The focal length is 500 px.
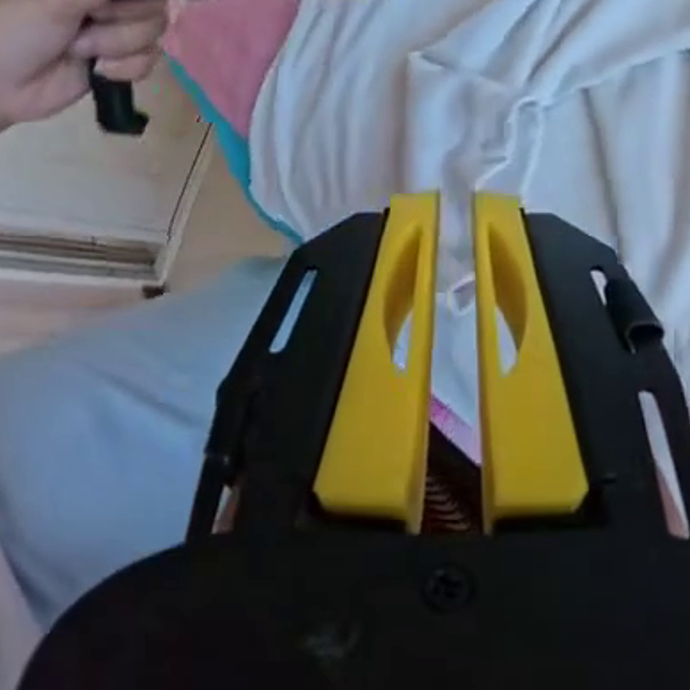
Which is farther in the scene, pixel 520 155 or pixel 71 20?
pixel 520 155

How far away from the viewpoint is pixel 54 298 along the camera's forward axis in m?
1.512

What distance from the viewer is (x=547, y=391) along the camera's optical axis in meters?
0.072

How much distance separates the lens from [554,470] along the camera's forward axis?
0.065 metres

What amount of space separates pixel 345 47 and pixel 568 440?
29.5cm

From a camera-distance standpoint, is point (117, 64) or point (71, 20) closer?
point (71, 20)

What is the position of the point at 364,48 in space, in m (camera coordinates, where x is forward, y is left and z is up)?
(0.269, -0.006, 0.180)

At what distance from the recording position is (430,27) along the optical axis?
0.234 metres

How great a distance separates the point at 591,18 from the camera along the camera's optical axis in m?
0.167

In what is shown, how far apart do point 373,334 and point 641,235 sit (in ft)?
0.479

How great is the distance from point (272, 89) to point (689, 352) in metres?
0.328

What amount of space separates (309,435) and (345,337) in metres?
0.018

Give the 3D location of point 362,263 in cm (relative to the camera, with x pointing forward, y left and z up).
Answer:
(9.5, -0.3, 1.5)

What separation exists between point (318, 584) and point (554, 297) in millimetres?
60

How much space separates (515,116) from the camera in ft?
0.668

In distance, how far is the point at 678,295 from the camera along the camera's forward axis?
162 millimetres

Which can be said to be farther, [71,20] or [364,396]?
[71,20]

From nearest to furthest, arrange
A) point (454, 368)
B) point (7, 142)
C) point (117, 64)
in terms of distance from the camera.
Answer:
point (117, 64) → point (454, 368) → point (7, 142)

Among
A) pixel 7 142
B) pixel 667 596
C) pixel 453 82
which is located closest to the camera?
pixel 667 596

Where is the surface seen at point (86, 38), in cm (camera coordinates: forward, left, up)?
(16.6, 11.3, 11.4)

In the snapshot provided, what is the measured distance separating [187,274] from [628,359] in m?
1.775

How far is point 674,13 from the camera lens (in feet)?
0.467

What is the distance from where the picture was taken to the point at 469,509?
0.526 meters
